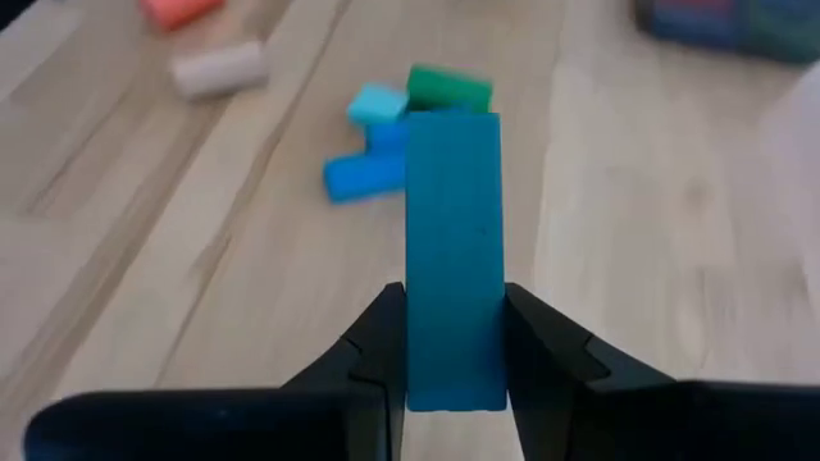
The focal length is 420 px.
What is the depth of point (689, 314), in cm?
26.1
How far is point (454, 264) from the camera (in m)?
0.099
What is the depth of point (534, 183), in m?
0.296
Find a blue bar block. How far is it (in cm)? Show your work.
Location: (456, 377)
Opposite edges: (453, 112), (456, 409)
Apparent span = √((456 - 453)² + (409 - 112)²) = 297 px
Actual span ≈ 7.2 cm
Depth = focal length · actual span / apparent span = 420 · 7.2 / 297 = 10.2 cm
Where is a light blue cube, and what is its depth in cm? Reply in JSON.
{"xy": [377, 106], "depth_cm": 29.1}
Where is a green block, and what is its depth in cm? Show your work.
Location: (440, 87)
Opposite edges: (407, 85), (492, 90)
Apparent span = √((492 - 407)² + (90 - 85)²) = 85 px
Actual span ≈ 6.0 cm
Depth = focal length · actual span / apparent span = 420 · 6.0 / 85 = 29.6 cm
